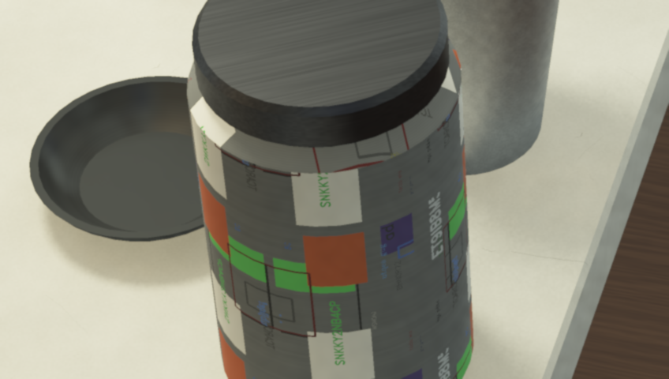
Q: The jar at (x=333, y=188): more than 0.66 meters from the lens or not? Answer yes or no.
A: Yes.
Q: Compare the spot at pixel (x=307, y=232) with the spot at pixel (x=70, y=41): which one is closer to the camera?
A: The spot at pixel (x=307, y=232).
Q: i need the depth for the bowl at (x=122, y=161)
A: 0.995 meters.
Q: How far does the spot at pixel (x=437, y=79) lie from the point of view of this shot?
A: 0.829 meters.
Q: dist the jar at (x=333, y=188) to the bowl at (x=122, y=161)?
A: 0.183 meters.
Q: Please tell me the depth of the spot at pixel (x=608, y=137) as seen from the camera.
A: 0.993 meters.
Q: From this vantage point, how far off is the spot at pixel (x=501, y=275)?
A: 0.949 meters.
